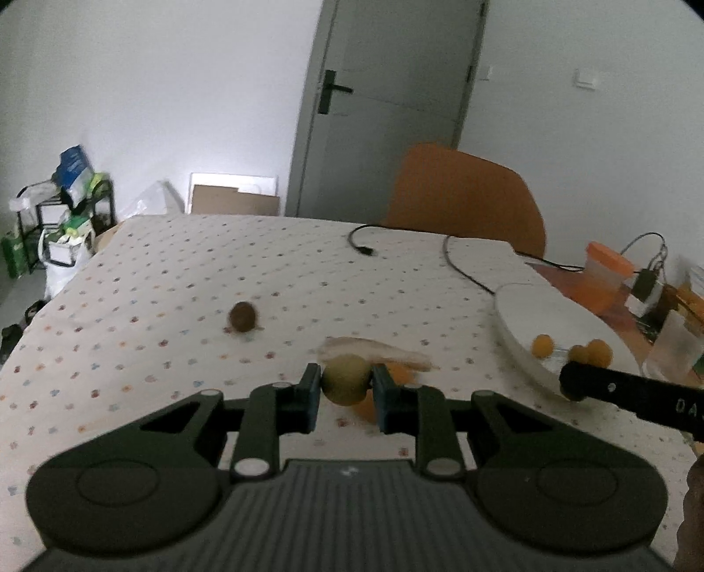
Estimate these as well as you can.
**Question:** How far away does the point at <370, 116> sit from the point where this was shot in cm? Answer in JSON.
**Answer:** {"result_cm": 146.3}

**Question:** What's the depth to the point at <329, 98> in cm? Answer in JSON.
**Answer:** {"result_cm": 137.6}

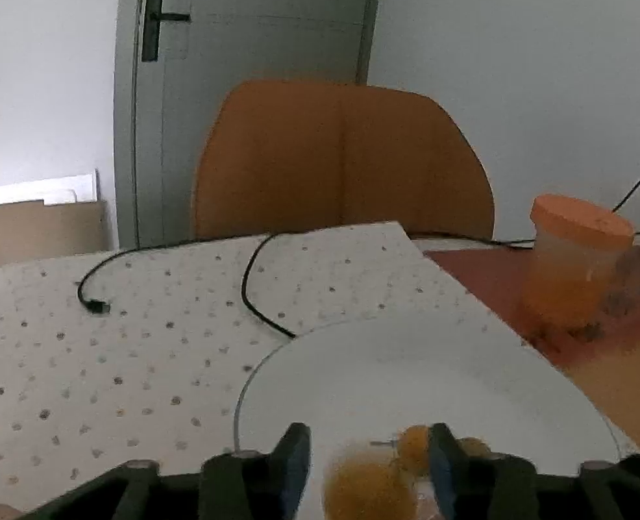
**Question:** How far away does the point at <629, 357> sit from the point where this was shot in cm? Answer in JSON.
**Answer:** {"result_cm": 36.7}

**Question:** What's the depth to the point at <550, 109> in cm? Answer in JSON.
**Answer:** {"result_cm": 92.0}

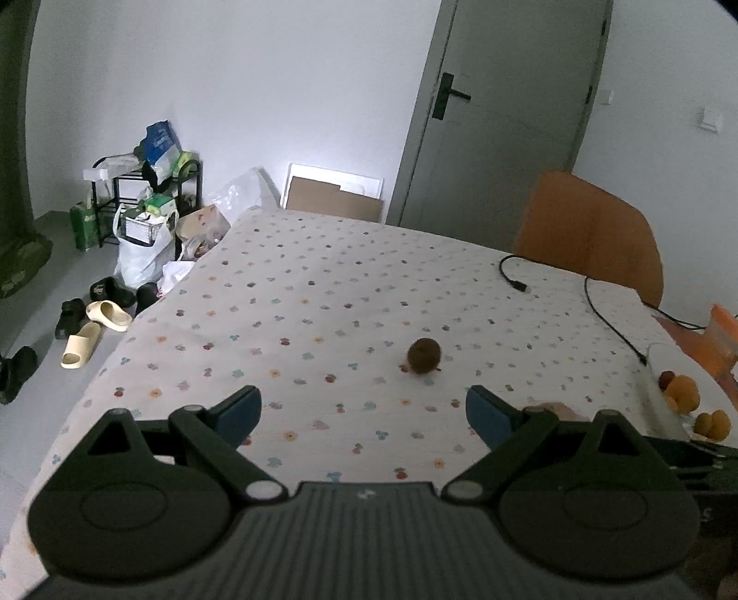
**Question:** How far away does the point at <109, 262> sit from the point where this was shot in cm? Answer in JSON.
**Answer:** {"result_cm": 141.9}

**Question:** What's the depth to the point at <514, 177> in cm? Answer in JSON.
**Answer:** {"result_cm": 149.7}

